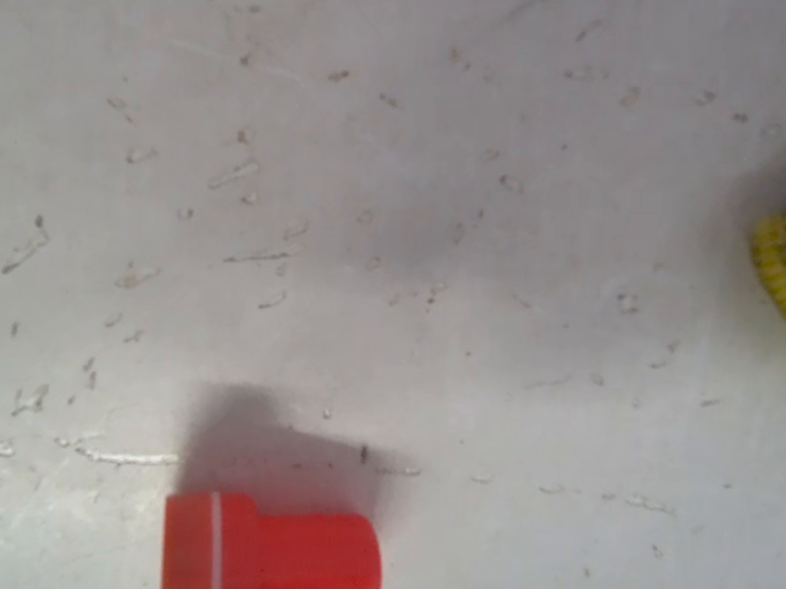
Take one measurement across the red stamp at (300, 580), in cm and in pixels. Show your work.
True size ≈ 4.0 cm
Edges: (162, 575), (381, 584)
Apparent size = √((381 − 162)² + (584 − 575)²) = 219 px
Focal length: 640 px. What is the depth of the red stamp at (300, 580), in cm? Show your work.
Depth = focal length × true size / apparent size = 640 × 4.0 / 219 = 11.7 cm
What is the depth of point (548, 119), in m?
0.10
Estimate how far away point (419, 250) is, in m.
0.11
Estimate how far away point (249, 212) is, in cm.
10.8
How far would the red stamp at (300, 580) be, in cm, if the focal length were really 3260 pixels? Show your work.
Depth = focal length × true size / apparent size = 3260 × 4.0 / 219 = 59.5 cm
